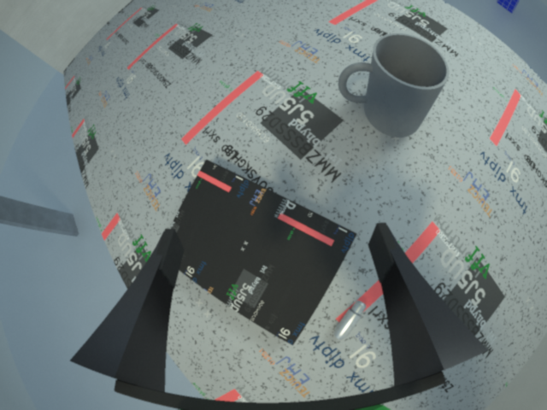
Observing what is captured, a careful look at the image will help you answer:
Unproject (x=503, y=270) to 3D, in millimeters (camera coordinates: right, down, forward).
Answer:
(307, 87, 206)

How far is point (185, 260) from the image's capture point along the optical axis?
281 millimetres

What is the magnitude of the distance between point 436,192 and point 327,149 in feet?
0.495

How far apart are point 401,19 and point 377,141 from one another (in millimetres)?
292

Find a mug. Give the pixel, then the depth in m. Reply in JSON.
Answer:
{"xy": [393, 96], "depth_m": 0.206}

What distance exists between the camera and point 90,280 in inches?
48.26

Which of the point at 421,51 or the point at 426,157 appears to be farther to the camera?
the point at 426,157

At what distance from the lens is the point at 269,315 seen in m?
0.245

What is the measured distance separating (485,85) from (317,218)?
374 mm

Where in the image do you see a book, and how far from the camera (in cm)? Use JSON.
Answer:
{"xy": [258, 249], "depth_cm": 26.3}

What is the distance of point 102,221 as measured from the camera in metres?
0.362

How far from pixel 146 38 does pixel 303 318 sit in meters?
0.710

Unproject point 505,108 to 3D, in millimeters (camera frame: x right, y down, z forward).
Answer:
(383, -160, 240)

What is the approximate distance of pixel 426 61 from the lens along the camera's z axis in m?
0.206

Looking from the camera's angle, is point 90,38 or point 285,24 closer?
point 285,24

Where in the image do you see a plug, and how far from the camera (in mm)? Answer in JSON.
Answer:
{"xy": [349, 320], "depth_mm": 232}

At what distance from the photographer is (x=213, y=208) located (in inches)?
11.23

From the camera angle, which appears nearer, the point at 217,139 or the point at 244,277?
the point at 244,277

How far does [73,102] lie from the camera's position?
0.499m

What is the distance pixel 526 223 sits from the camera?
0.677 feet
